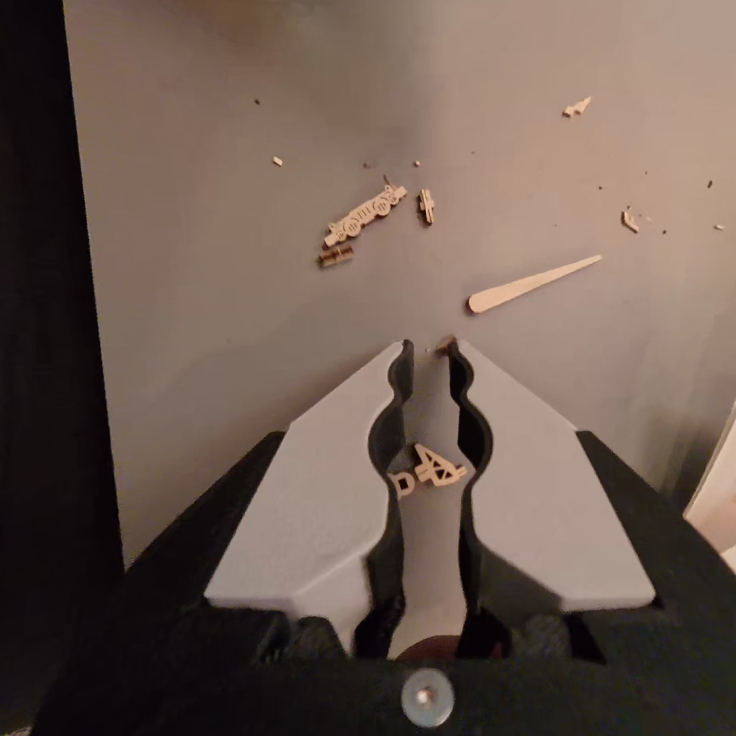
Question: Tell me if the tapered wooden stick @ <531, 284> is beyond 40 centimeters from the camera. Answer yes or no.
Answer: no

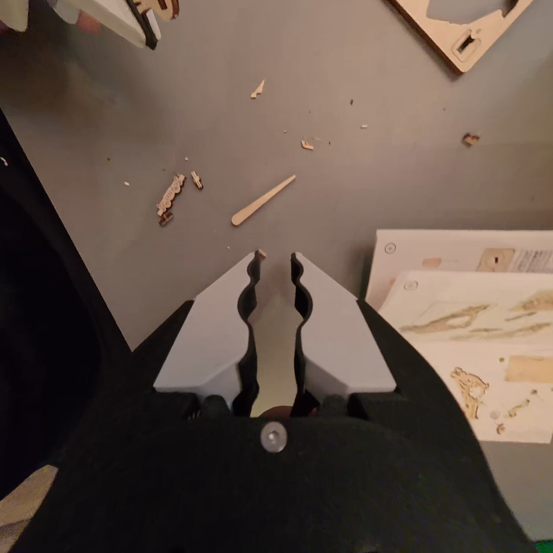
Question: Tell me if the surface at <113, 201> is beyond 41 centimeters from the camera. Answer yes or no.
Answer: no

